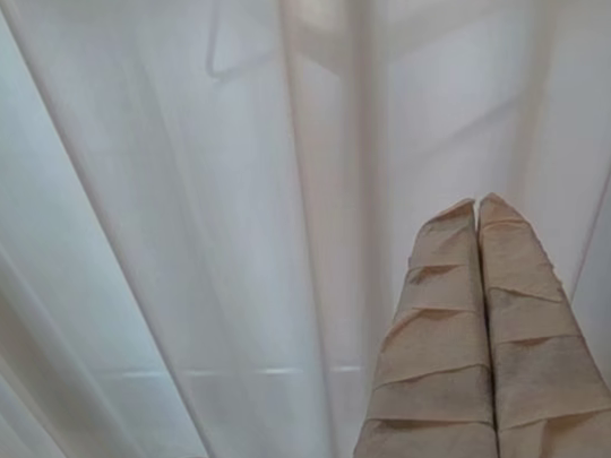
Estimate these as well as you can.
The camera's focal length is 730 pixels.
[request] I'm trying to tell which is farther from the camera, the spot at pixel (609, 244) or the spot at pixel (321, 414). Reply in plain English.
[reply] Of the two, the spot at pixel (609, 244) and the spot at pixel (321, 414), the farther is the spot at pixel (321, 414).
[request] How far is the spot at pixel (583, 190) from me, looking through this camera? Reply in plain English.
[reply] Seen from the camera, the spot at pixel (583, 190) lies at a depth of 617 millimeters.
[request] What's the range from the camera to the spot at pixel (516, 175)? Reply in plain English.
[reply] In camera coordinates, the spot at pixel (516, 175) has a depth of 617 millimeters.
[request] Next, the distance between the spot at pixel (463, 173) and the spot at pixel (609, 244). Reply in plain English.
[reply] The spot at pixel (463, 173) and the spot at pixel (609, 244) sit about 164 millimeters from each other.
